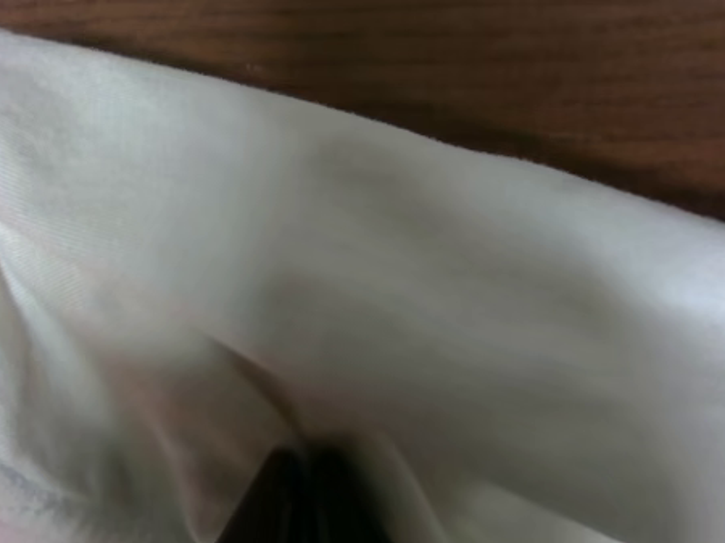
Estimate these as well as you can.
Operator: Moving the white fabric @ (165,231) which way, left or right, would make it less off-centre in the picture?
Robot: right
Operator: With the camera held level facing south, which way from centre lies the white fabric @ (165,231), west or east?
Robot: east
